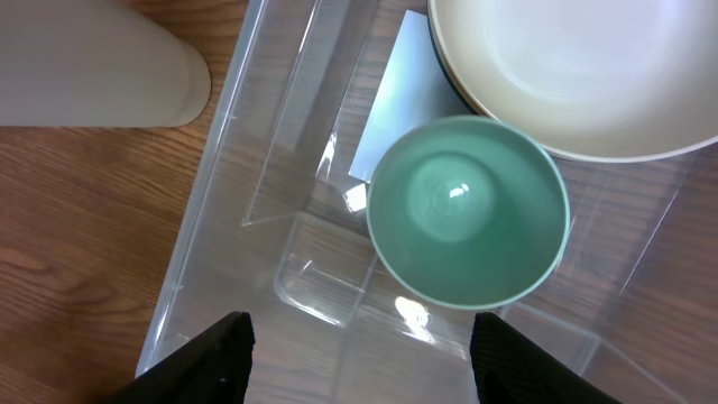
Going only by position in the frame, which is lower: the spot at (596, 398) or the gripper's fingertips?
the spot at (596, 398)
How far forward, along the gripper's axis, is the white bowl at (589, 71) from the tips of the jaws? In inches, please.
6.0 inches
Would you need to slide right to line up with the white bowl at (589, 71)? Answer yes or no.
yes
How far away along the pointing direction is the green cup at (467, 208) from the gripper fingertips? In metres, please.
0.100 metres
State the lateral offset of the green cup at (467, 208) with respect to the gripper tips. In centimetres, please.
5.8 centimetres right
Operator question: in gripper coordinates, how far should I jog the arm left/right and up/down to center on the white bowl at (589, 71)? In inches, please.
5.3 inches right; 2.1 inches up
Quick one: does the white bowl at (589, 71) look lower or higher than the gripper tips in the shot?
higher
